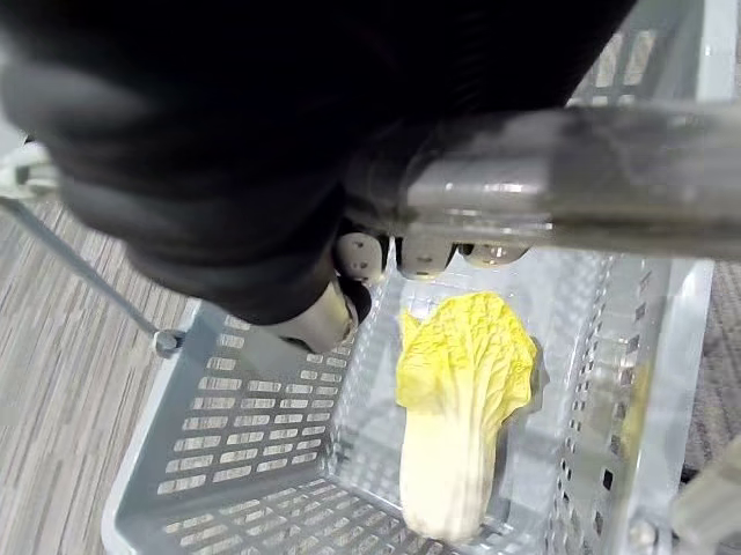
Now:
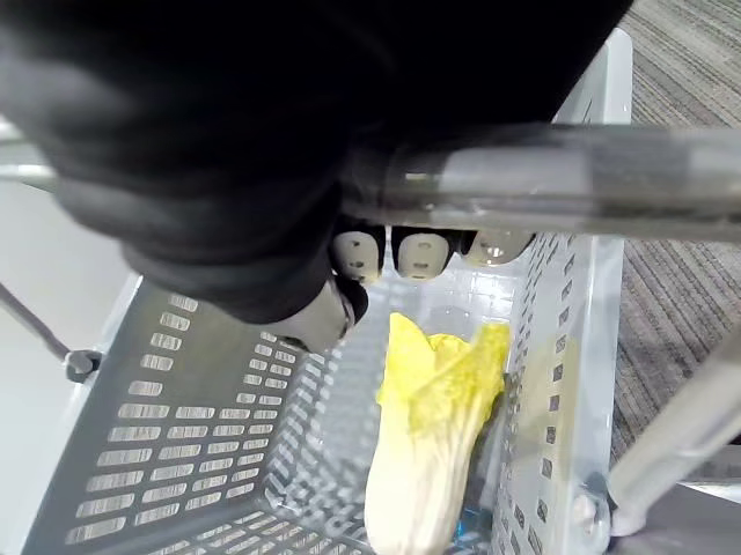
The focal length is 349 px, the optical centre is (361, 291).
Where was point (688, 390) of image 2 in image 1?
out of view
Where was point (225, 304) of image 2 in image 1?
on the gripper
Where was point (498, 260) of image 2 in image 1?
on the gripper
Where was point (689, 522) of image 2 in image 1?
out of view
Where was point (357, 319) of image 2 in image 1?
on the gripper
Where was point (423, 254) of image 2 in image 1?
moved
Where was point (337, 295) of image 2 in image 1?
on the gripper
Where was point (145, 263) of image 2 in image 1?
on the gripper
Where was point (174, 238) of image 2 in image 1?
on the gripper
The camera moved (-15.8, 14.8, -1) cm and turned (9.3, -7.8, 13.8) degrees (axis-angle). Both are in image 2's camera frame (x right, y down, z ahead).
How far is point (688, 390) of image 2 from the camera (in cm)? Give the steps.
Same point in image 1: out of view, so can't triangulate
Depth by eye ≈ 7.6 cm
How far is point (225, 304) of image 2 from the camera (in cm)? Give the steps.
Same point in image 1: it moves with the camera, so can't triangulate
Depth by eye ≈ 7.5 cm
